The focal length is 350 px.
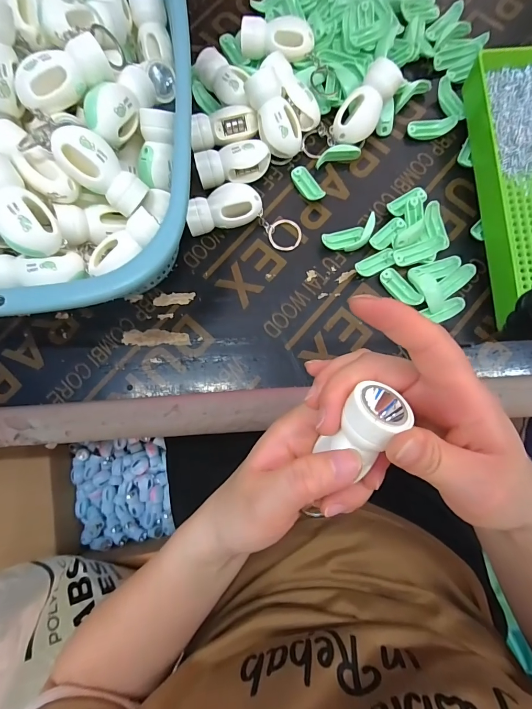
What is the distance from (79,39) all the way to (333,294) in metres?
0.262

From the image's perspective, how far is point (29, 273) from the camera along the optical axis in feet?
0.817

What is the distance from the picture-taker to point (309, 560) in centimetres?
30.4

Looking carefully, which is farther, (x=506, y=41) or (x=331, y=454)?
(x=506, y=41)

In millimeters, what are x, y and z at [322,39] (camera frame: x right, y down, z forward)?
(54, -300, 330)

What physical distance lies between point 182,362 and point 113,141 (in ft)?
0.579

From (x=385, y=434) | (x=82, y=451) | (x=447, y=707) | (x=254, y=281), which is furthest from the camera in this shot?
(x=82, y=451)

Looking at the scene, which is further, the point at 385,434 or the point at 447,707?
the point at 447,707

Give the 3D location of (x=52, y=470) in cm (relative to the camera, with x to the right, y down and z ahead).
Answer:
(-50.5, 27.4, 82.2)

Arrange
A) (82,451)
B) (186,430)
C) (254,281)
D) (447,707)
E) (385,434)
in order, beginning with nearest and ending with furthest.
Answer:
(385,434) → (447,707) → (186,430) → (254,281) → (82,451)

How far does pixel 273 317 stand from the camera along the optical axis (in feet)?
1.003

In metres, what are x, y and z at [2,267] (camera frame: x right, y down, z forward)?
(-0.187, -0.062, 0.246)

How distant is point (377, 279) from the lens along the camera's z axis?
1.005 feet

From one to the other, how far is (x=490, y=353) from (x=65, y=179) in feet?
1.183

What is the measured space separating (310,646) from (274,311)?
0.816ft

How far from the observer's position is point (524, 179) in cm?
30.3

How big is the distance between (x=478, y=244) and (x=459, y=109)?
133 millimetres

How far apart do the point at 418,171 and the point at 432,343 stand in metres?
0.245

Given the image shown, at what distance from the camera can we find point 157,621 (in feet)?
0.811

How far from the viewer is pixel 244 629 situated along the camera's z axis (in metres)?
0.273

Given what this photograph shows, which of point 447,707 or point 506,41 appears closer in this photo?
point 447,707

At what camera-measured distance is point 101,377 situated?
0.303 m

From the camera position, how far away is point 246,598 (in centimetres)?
31.2
